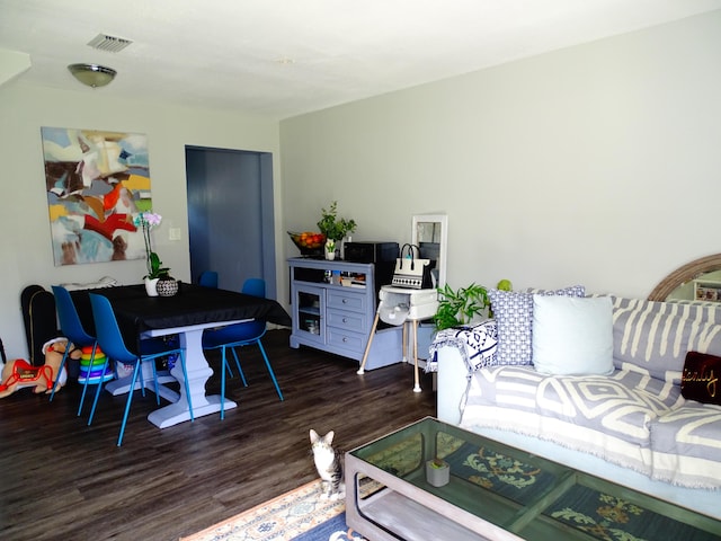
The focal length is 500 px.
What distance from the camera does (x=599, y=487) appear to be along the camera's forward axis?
182 centimetres

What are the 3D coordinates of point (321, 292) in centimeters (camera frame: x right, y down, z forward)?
(-37, 21, 473)

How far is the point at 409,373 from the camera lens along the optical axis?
429 cm

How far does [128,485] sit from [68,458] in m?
0.56

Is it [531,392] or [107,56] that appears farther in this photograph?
[107,56]

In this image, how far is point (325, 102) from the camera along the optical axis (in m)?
4.87

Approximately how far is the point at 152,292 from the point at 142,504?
1669 millimetres

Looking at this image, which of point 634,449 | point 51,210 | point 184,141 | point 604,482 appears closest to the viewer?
point 604,482

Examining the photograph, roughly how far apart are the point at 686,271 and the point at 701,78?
1.08m

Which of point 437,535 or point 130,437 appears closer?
point 437,535

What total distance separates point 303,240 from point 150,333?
2190 millimetres

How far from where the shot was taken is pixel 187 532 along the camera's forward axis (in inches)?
84.5

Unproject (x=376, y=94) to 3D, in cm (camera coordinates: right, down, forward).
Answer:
(15, -162, 456)

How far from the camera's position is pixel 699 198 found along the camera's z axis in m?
2.81

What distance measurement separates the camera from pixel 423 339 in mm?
4414

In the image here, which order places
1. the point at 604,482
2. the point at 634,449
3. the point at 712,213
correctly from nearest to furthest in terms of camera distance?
the point at 604,482 < the point at 634,449 < the point at 712,213

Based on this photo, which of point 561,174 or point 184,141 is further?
point 184,141

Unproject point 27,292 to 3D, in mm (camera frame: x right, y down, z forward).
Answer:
(-2738, 181, 4082)

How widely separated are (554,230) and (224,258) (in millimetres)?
4248

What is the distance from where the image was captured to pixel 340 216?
16.8 feet

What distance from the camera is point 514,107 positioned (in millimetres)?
3629

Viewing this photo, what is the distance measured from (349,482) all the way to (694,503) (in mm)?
1445

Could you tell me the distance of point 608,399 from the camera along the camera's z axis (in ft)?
7.75
